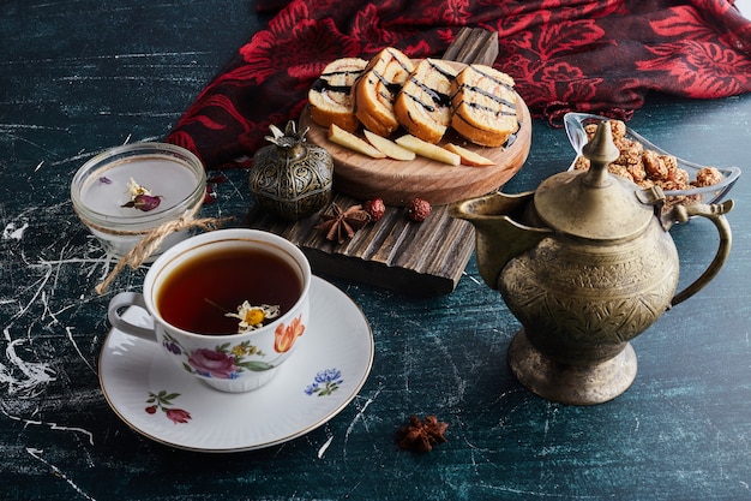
How far off is the glass bowl @ x=690, y=167 from whoever took this picture in millimetres? Number only.
877
Estimate the distance between the camera and the brass teapot. Report lengths in millimetres. Number only.
666
Point x=604, y=409 nearer to the lens than point x=425, y=214? True or false?
true
What's the z-distance of the white teacup @ x=218, y=311 from the camera in millimetres? Number only.
716
I'd like the distance from the camera to the white saucer. Report lengths in millimetres. Number only.
705
Could you tell me how far apart the white saucer @ x=251, y=410 and the glass bowl @ x=690, y=167 really are in millimetres? Number only.
368
Is point x=642, y=409 nearer than 1300 mm to the camera or not? True or false?
true
What's the depth of point x=622, y=246 in this frame in millimetres? Number only.
662
